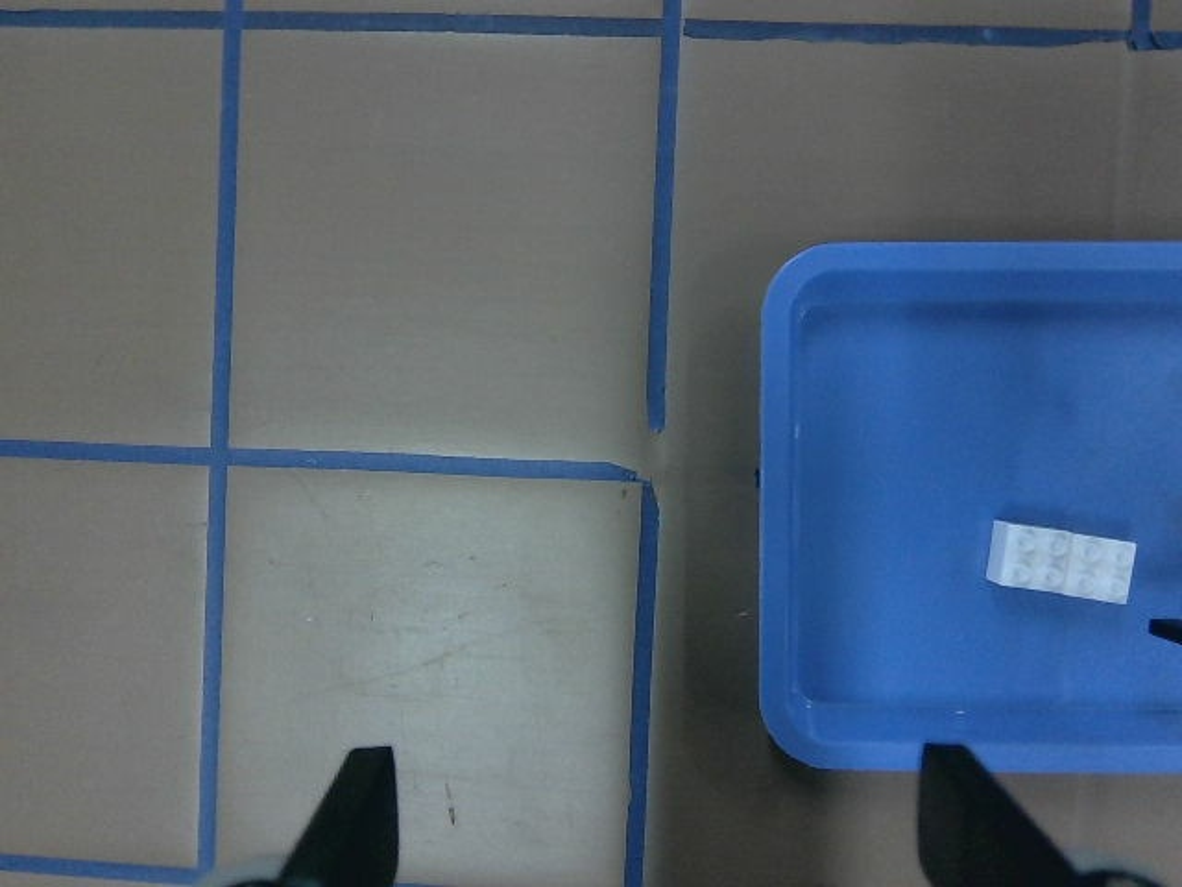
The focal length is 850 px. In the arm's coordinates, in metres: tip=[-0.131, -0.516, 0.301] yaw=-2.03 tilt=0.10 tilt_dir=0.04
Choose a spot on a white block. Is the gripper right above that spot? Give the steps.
White block: pixel (1040, 558)
Going straight down, the gripper lands at: (645, 538)
Gap right in the picture ≈ 0.203 m
Gap up in the picture ≈ -0.008 m
Picture right, in the arm's axes = (cos(yaw), sin(yaw)) = (cos(-2.03), sin(-2.03)) = (-0.443, -0.896)
Picture up, in the arm's axes = (-sin(yaw), cos(yaw)) = (0.896, -0.443)
Move = gap right × picture right + gap up × picture up = 0.203 × (-0.443, -0.896) + (-0.008) × (0.896, -0.443) = (-0.097, -0.178) m
Target = tip + move = (-0.131, -0.516) + (-0.097, -0.178) = (-0.228, -0.694) m
Distance to move = √((-0.097)² + (-0.178)²) = 0.203 m
Lined up (within 0.02 m)? 0.203 ≥ 0.02, so no
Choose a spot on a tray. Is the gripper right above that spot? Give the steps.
Tray: pixel (953, 387)
Going straight down, the gripper lands at: (645, 538)
Gap right in the picture ≈ 0.166 m
Gap up in the picture ≈ 0.081 m
Picture right, in the arm's axes = (cos(yaw), sin(yaw)) = (cos(-2.03), sin(-2.03)) = (-0.443, -0.896)
Picture up, in the arm's axes = (-sin(yaw), cos(yaw)) = (0.896, -0.443)
Move = gap right × picture right + gap up × picture up = 0.166 × (-0.443, -0.896) + 0.081 × (0.896, -0.443) = (-0.001, -0.185) m
Target = tip + move = (-0.131, -0.516) + (-0.001, -0.185) = (-0.132, -0.701) m
Distance to move = √((-0.001)² + (-0.185)²) = 0.185 m
Lined up (within 0.02 m)? 0.185 ≥ 0.02, so no
